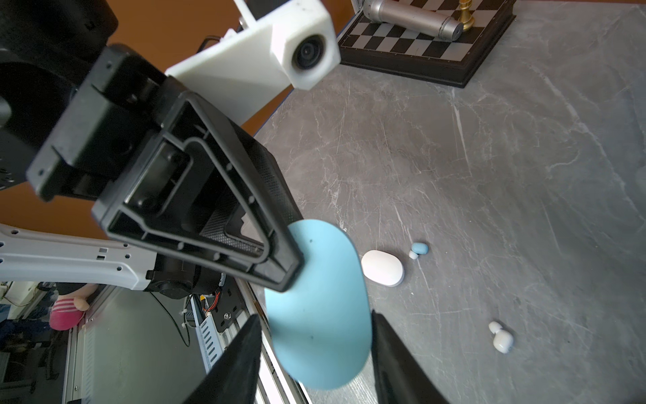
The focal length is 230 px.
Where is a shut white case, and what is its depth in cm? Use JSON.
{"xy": [382, 268], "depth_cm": 31.8}
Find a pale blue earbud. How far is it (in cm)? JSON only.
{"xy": [419, 248], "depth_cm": 31.7}
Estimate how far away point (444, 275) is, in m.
0.30
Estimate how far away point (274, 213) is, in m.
0.09
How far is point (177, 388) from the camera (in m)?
0.43
